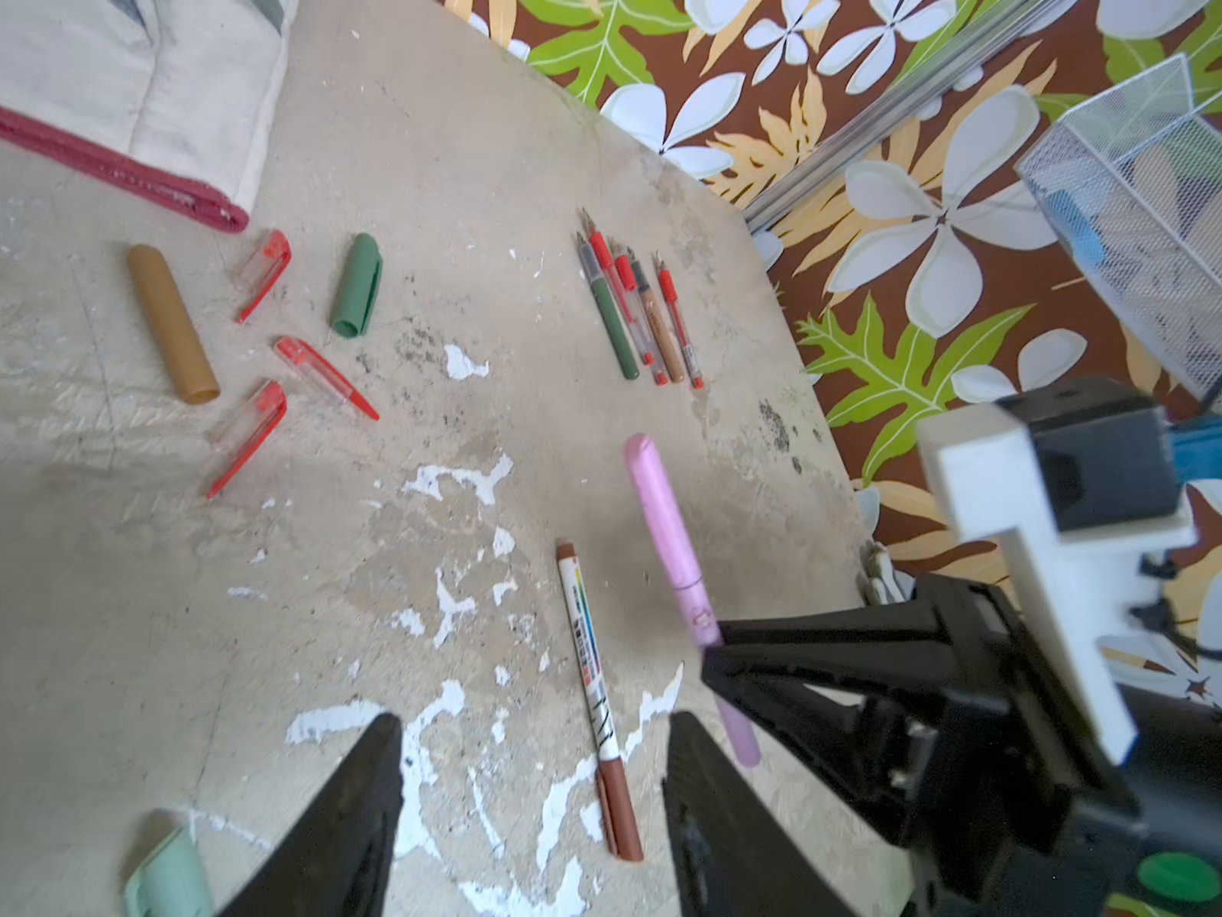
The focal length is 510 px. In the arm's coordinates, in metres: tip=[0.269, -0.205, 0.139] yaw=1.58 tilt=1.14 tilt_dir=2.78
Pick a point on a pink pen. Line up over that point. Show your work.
Pink pen: pixel (642, 456)
Going straight down, the gripper lands at: (311, 764)
Gap right in the picture ≈ 0.066 m
Gap up in the picture ≈ 0.091 m
Picture right, in the arm's axes = (cos(yaw), sin(yaw)) = (cos(1.58), sin(1.58)) = (-0.009, 1.000)
Picture up, in the arm's axes = (-sin(yaw), cos(yaw)) = (-1.000, -0.009)
Move = gap right · picture right + gap up · picture up = 0.066 · (-0.009, 1.000) + 0.091 · (-1.000, -0.009) = (-0.092, 0.065) m
Target = tip + move = (0.269, -0.205) + (-0.092, 0.065) = (0.177, -0.140) m
Length of the move = √((-0.092)² + 0.065²) = 0.113 m
Lined up already (within 0.02 m)? 0.113 ≥ 0.02, so no
